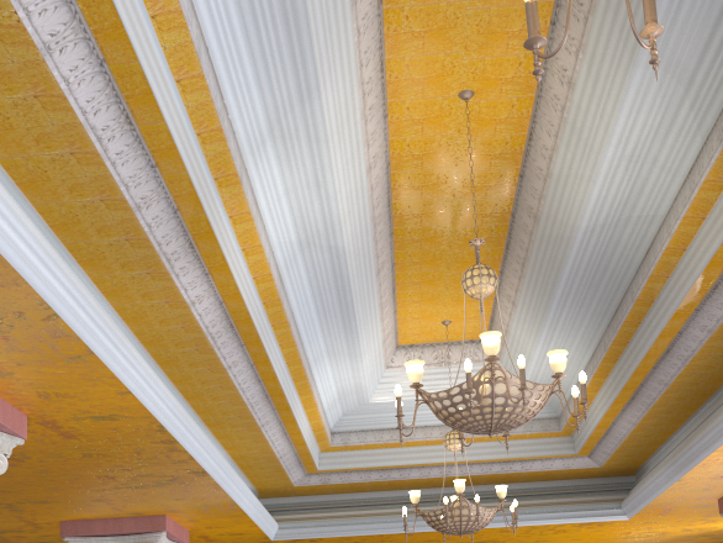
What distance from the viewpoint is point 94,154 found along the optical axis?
4729mm

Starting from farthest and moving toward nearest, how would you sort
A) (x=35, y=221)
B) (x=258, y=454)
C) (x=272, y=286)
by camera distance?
(x=258, y=454)
(x=272, y=286)
(x=35, y=221)

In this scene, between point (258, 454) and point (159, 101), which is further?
point (258, 454)

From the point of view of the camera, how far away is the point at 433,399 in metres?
5.88

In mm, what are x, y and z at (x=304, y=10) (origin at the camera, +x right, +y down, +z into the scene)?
(-261, -1117, 5051)

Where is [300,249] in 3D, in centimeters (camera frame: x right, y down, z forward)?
(-41, -13, 730)

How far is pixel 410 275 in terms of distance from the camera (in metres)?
9.22

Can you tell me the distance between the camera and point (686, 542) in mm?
13732

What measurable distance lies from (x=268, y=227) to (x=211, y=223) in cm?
102

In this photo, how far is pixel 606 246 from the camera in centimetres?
761

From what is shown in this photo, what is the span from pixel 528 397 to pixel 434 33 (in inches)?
79.5

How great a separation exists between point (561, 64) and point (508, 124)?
0.83m

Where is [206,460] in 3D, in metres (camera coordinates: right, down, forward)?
(-1.18, 1.42, 7.95)

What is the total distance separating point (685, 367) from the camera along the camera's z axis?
8.19 meters

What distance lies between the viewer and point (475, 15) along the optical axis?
6022 mm

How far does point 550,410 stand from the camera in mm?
11276

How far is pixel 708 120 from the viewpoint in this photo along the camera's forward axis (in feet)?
19.2

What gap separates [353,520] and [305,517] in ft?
1.91

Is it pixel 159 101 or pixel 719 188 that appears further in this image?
pixel 719 188

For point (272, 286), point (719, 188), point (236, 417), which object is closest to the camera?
point (719, 188)

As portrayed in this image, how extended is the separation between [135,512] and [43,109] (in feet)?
19.8

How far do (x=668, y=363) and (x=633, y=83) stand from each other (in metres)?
3.12

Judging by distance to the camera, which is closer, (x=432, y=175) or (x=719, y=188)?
(x=719, y=188)
